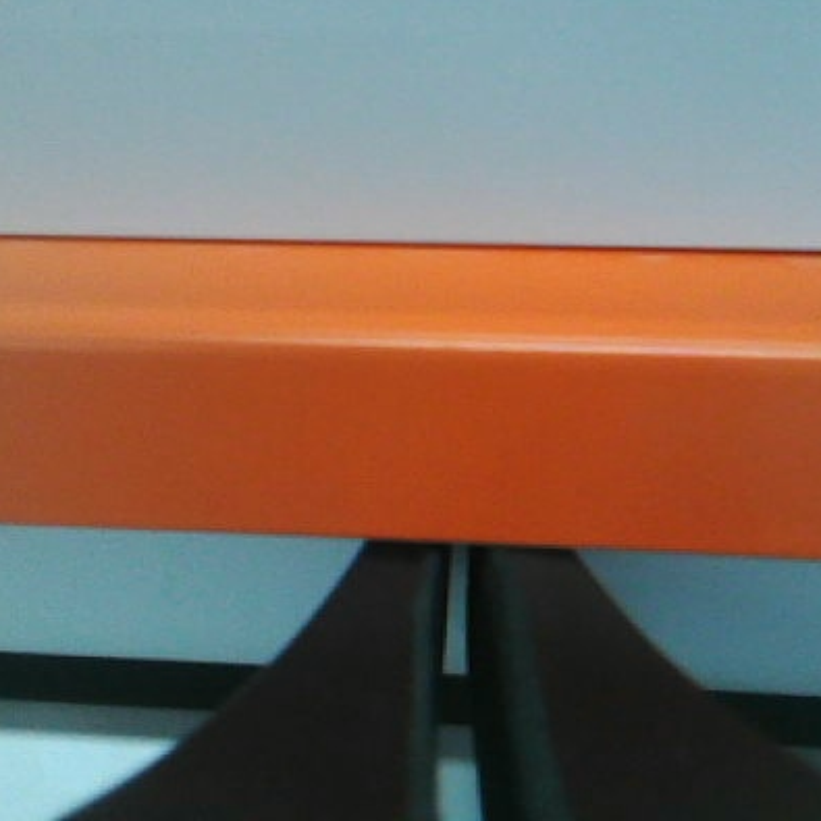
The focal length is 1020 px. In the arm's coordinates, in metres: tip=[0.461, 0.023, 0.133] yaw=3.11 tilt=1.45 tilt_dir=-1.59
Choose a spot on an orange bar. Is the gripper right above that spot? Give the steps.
Orange bar: pixel (460, 429)
Spot straight below the gripper: (469, 547)
Offset right in the picture ≈ -0.001 m
Offset up in the picture ≈ -0.019 m, after correcting for the viewing angle (in raw pixels, the point is above the landing spot)
Picture right, in the arm's axes = (cos(yaw), sin(yaw)) = (cos(3.11), sin(3.11)) = (-1.000, 0.032)
Picture up, in the arm's axes = (-sin(yaw), cos(yaw)) = (-0.032, -1.000)
Move = offset right × picture right + offset up × picture up = -0.001 × (-1.000, 0.032) + (-0.019) × (-0.032, -1.000) = (0.002, 0.019) m
Target = tip + move = (0.461, 0.023) + (0.002, 0.019) = (0.463, 0.042) m
Distance to move = √(0.002² + 0.019²) = 0.019 m
Lined up (within 0.02 m)? 0.019 < 0.02, so yes
